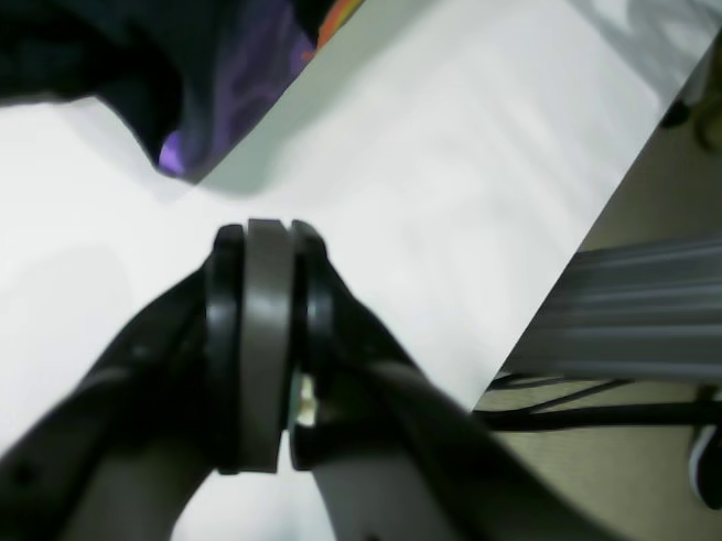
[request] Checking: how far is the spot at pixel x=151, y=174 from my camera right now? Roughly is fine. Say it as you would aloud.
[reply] twenty centimetres
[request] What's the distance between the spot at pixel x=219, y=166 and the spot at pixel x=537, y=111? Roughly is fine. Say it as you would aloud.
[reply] sixteen centimetres
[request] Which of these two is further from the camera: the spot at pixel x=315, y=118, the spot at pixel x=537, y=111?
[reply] the spot at pixel x=537, y=111
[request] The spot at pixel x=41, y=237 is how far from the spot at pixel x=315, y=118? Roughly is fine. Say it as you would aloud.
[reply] eleven centimetres
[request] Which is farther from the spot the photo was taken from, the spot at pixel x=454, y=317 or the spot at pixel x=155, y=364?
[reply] the spot at pixel x=454, y=317
